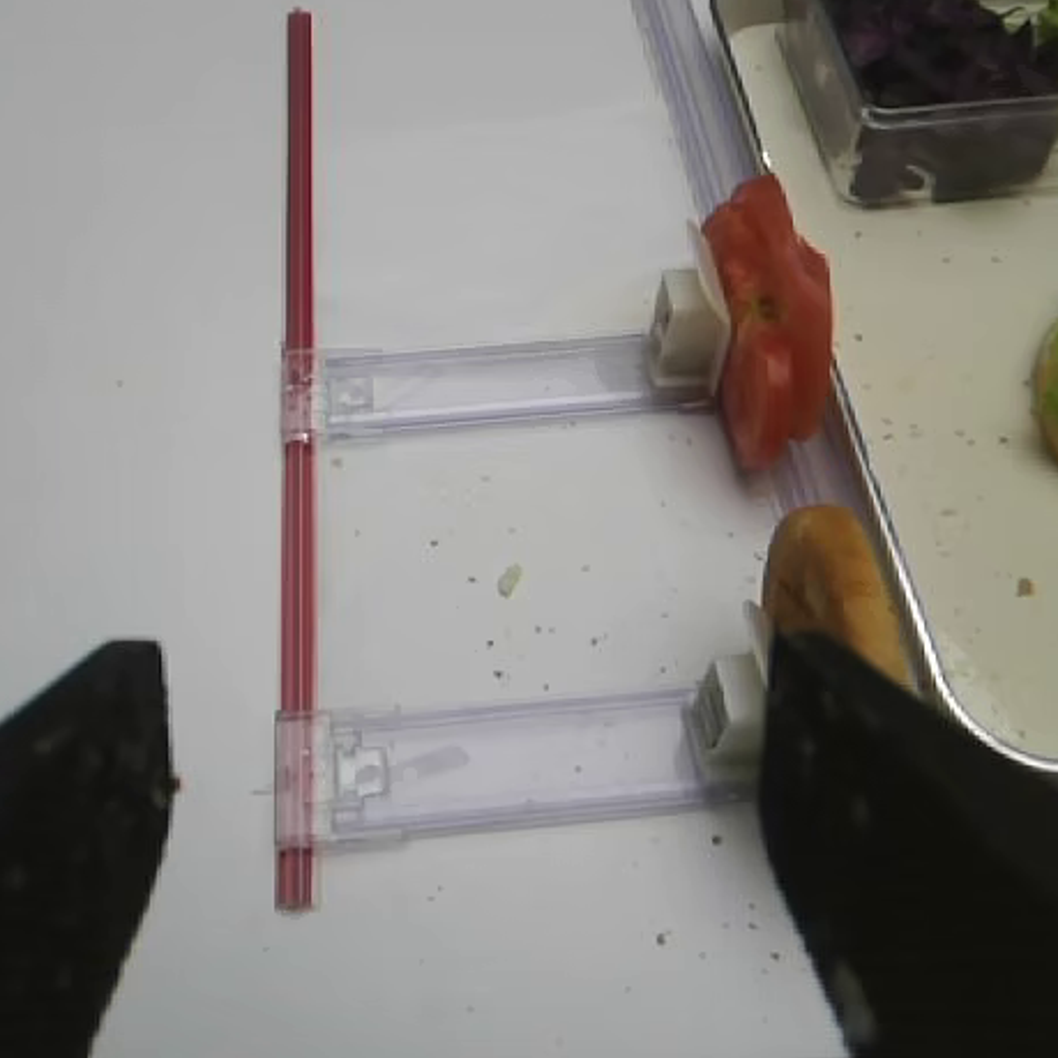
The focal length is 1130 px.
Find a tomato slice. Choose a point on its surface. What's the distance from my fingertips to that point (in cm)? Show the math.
Where the fingertips would meet: at (468, 713), depth ≈ 12.1 cm
Tomato slice: at (757, 379), depth ≈ 35.0 cm
Forward = object depth - fingertip depth = 35.0 - 12.1 = 22.9 cm
Right of the fingertips ≈ 9.1 cm
Down from the fingertips ≈ -5.1 cm
Total distance = √(forward² + right² + down²) = √(22.9² + 9.1² + (-5.1)²) = 25.2 cm
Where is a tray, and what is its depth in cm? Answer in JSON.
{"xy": [1047, 605], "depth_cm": 35.3}
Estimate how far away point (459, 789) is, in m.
0.328
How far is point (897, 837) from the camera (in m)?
0.089
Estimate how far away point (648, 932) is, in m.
0.306
